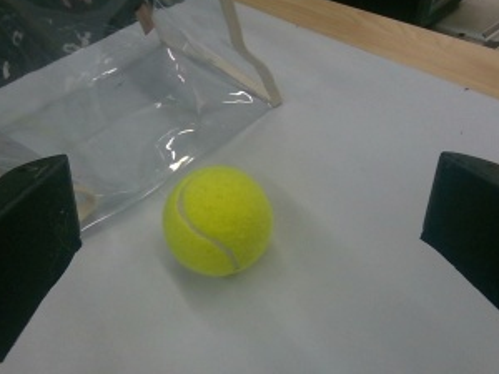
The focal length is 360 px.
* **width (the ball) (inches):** 2.4
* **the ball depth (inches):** 7.5
